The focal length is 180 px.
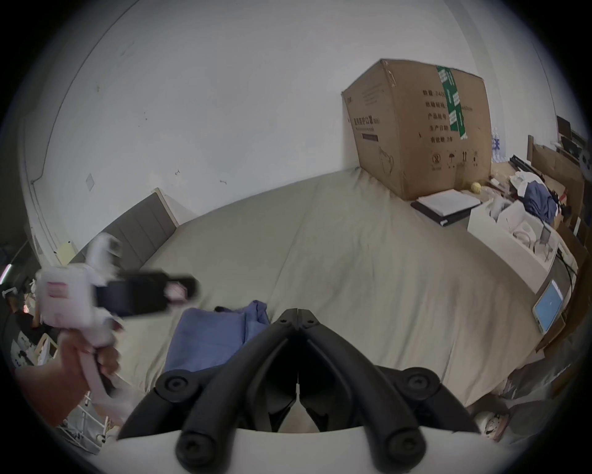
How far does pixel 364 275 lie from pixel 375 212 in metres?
0.275

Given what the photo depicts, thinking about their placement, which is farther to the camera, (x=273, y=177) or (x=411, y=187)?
(x=273, y=177)

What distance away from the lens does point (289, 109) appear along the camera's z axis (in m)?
0.878

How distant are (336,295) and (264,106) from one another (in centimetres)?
109.0

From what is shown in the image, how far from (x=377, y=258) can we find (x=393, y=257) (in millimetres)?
40

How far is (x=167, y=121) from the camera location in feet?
2.805

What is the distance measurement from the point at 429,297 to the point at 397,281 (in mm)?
76

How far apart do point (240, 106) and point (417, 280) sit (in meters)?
1.216

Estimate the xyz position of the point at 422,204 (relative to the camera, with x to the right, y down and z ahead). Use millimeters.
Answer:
(428, -111, 488)

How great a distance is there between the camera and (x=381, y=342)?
0.229m

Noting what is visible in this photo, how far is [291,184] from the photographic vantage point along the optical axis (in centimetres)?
111.0

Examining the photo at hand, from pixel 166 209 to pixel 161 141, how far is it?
1.836 ft

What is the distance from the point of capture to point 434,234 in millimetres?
372

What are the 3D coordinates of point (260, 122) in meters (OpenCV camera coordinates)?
(-0.216, -0.711, 0.920)

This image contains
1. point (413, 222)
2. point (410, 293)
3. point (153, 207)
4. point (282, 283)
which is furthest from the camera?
point (153, 207)

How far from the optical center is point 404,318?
0.247 meters

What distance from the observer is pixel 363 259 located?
39.1 centimetres

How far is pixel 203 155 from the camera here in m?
1.025

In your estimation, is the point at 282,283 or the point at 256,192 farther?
the point at 256,192

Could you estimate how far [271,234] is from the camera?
618 millimetres

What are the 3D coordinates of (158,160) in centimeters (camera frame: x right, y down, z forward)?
(-107.0, -60.3, 100.7)

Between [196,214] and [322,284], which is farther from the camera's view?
[196,214]

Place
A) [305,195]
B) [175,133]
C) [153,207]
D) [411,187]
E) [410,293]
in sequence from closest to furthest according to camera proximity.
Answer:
[410,293] < [411,187] < [305,195] < [175,133] < [153,207]
